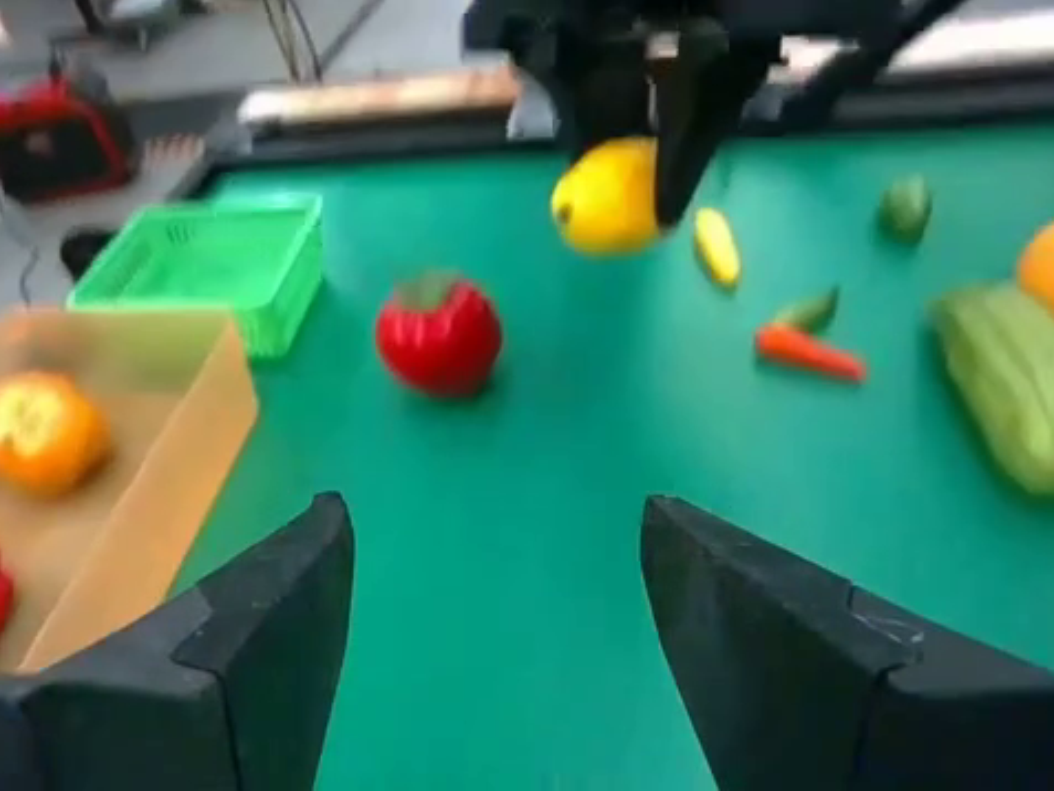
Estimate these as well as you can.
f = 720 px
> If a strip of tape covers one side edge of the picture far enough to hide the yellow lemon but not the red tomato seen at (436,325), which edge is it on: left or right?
right
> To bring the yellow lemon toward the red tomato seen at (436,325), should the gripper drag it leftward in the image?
yes
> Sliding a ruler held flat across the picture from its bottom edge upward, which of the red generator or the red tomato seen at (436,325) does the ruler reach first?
the red tomato
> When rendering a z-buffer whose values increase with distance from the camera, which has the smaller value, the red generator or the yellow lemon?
the yellow lemon
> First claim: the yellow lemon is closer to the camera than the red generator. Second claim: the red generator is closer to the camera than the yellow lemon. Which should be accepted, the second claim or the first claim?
the first claim
